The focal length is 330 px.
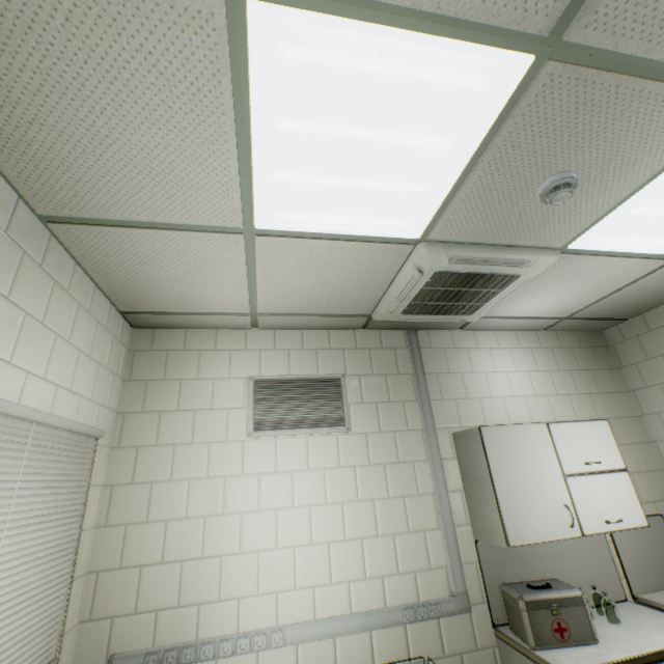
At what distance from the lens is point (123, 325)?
2613 millimetres

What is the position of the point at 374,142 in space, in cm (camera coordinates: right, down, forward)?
(17, -78, 137)

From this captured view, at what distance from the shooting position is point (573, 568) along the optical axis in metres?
2.65

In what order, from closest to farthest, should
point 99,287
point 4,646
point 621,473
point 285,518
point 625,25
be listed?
point 625,25 < point 4,646 < point 99,287 < point 285,518 < point 621,473

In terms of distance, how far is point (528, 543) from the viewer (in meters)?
2.27

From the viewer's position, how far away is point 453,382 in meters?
3.12

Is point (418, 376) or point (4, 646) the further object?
point (418, 376)

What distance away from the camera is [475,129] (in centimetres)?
135

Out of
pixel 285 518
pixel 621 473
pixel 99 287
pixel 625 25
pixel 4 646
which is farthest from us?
pixel 621 473

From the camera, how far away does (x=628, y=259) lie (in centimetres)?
237

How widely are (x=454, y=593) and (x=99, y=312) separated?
10.4ft

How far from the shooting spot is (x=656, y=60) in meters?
1.17

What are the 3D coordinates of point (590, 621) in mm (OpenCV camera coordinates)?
(1642, 1839, 2105)

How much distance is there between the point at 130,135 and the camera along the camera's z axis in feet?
4.14

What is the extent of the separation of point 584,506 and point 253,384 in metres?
2.67

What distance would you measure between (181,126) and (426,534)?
2.97 m

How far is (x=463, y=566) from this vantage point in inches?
98.9

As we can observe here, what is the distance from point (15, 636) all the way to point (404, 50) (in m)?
2.75

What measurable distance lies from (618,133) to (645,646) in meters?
2.88

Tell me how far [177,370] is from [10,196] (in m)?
1.56

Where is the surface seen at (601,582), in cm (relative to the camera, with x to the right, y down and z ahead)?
(215, 200, 265)

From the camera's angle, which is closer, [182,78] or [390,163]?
[182,78]

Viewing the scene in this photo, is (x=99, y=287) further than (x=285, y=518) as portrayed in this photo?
No
